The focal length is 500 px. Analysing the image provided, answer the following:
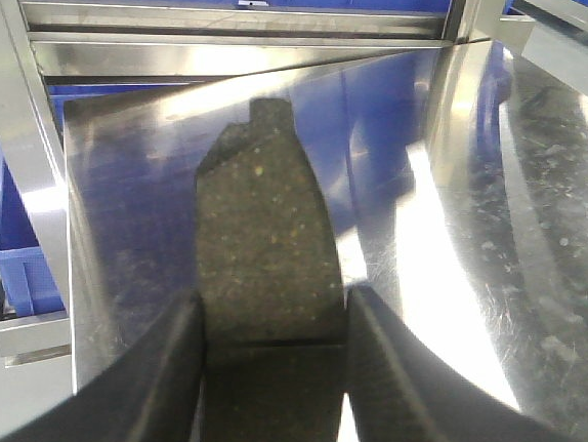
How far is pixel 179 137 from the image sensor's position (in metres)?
0.532

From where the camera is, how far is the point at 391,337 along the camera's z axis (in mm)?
96

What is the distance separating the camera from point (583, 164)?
526mm

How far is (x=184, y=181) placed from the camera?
0.478 metres

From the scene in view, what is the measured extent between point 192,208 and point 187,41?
0.259 m

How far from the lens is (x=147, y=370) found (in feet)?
0.270

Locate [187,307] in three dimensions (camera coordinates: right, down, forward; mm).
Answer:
(-22, 18, 107)

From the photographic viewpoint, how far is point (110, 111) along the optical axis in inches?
22.22

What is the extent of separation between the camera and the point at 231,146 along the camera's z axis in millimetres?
119

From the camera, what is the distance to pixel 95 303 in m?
0.369

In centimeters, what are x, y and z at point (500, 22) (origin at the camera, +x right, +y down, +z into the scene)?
(33.1, -31.9, 81.3)

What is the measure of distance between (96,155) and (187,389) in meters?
0.455

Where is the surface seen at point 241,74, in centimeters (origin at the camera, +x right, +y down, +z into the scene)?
(-6.9, -19.1, 64.7)

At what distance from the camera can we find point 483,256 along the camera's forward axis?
16.59 inches

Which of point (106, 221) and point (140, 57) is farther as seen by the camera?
point (140, 57)

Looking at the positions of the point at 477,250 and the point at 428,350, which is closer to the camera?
the point at 428,350

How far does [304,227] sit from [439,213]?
36.4 centimetres

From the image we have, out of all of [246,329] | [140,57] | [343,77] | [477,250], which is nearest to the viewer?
[246,329]

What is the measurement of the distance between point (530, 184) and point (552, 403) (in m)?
0.236

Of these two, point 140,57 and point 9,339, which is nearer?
point 140,57

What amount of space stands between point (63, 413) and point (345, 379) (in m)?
0.065

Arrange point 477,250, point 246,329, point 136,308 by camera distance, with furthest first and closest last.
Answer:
point 477,250, point 136,308, point 246,329

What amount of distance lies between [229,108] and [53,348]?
2.016 feet
